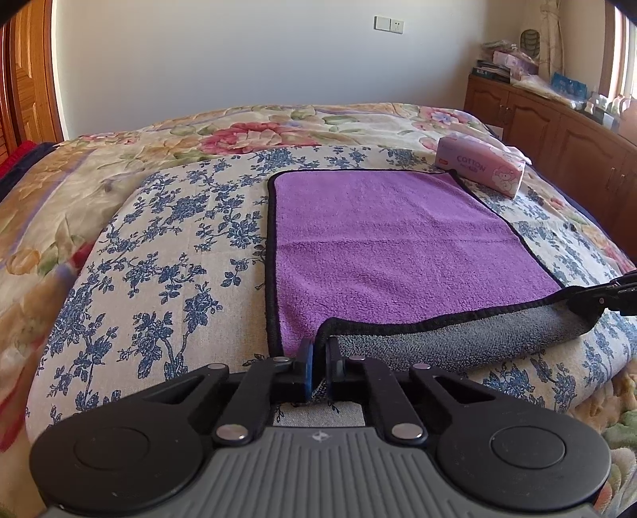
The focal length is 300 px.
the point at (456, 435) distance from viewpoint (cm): 5.5
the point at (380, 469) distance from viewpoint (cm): 4.8
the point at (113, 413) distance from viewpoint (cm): 5.6
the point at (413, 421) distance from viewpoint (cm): 6.3
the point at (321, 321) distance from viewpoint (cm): 19.5
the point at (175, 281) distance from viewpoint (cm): 23.0
